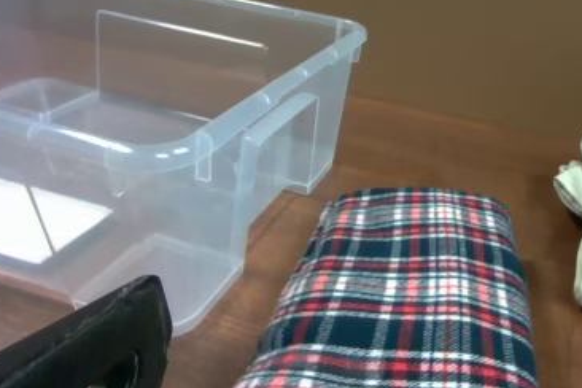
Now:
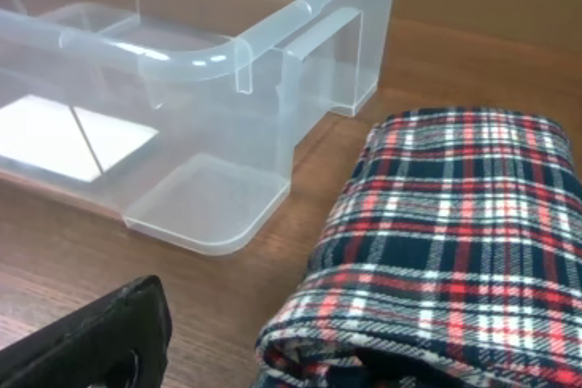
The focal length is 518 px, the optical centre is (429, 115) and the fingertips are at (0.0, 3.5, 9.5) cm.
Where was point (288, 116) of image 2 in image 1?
[245, 195]
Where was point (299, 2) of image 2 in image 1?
[258, 94]
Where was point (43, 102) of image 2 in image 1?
out of view
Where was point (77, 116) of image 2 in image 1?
[33, 199]
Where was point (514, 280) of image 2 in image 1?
[453, 357]
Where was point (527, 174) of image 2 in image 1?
[469, 252]
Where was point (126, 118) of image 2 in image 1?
[79, 197]
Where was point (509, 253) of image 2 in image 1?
[449, 331]
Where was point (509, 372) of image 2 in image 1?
out of view
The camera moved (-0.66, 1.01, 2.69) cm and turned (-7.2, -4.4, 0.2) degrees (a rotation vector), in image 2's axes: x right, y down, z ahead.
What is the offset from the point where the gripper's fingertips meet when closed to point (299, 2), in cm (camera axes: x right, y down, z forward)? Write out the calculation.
Same point in image 1: (258, 94)
Lens distortion: small
With the camera's turn undone = (258, 94) rotated by (7.2, 4.4, -0.2) degrees = (299, 30)
Disparity in y = 30 - 2 = 28 px
Pixels from centre = 30 - 115 = -85 px
Depth = (focal length × move down - pixels from centre × move ahead) / disparity = (518 × 1.01 - (-85) × 2.69) / 28 = (523.18 - (-228.65)) / 28 = 751.83 / 28 = 26.9 cm
Right of the camera = (x - centre x) × depth / focal length = (299 - 429) × 26.9 / 518 = -6.8 cm
Down from the camera = (y - centre y) × depth / focal length = (2 - 115) × 26.9 / 518 = -5.9 cm
From the fingertips = (right, down, depth) - fingertips = (-6.8, -5.9, 26.9) - (0.0, 3.5, 9.5) = (-6.8, -9.4, 17.4) cm
Between the fingers? no
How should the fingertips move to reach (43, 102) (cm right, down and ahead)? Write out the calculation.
Same point in image 1: out of view, so can't triangulate
Estimated depth ≈ 25.7 cm
Right of the camera ≈ -19.4 cm
Down from the camera ≈ -0.7 cm
From the fingertips = (right, down, depth) - fingertips = (-19.4, -0.7, 25.7) - (0.0, 3.5, 9.5) = (-19.4, -4.2, 16.2) cm
Between the fingers? no
